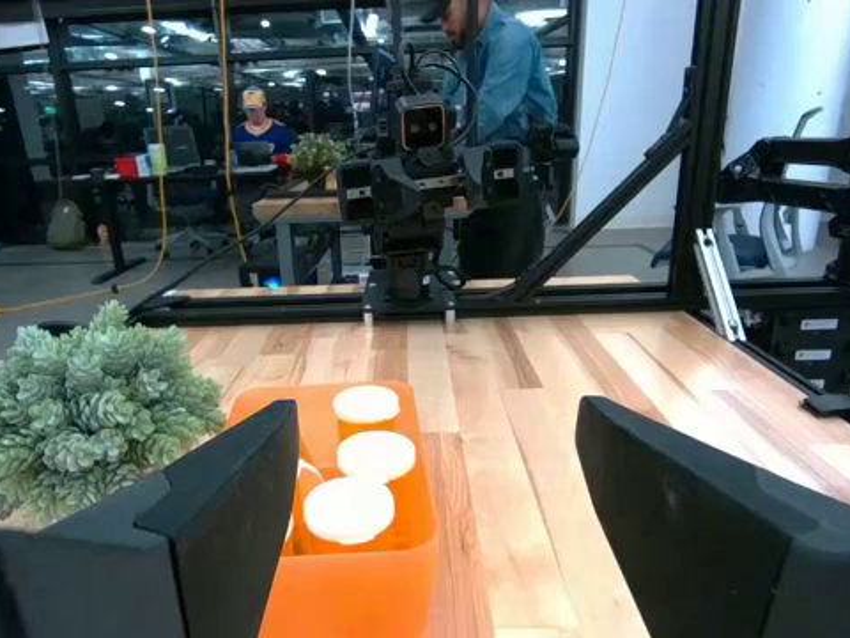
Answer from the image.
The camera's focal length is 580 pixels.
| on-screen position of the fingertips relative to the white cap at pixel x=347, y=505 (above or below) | above |
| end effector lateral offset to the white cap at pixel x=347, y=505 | left: 3.2 cm |
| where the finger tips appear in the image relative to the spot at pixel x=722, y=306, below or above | below |
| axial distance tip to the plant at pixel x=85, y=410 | 17.7 cm |
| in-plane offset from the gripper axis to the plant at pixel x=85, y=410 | left: 17.5 cm, down: 9.2 cm |
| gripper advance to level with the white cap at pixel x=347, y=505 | 14.7 cm |
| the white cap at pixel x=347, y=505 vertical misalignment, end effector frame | down: 13.0 cm |
